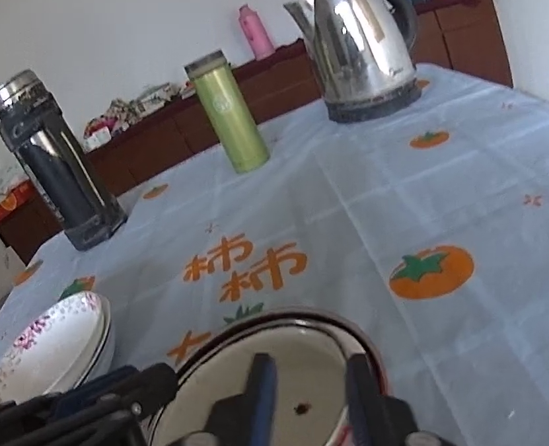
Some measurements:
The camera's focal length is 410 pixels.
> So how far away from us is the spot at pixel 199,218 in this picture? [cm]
54.2 centimetres
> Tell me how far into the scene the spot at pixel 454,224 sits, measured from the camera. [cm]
30.8 centimetres
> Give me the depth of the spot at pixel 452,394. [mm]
190 millimetres
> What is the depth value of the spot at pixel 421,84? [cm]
64.4 centimetres
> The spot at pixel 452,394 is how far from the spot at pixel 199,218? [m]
0.415 metres
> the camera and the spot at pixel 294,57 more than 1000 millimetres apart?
yes
